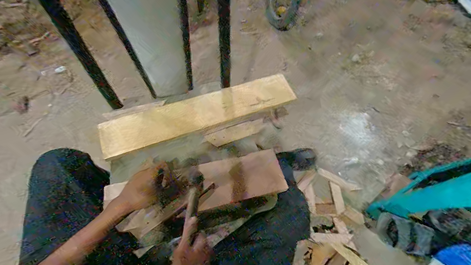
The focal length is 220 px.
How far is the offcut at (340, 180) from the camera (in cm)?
97.7
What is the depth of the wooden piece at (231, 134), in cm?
62.7
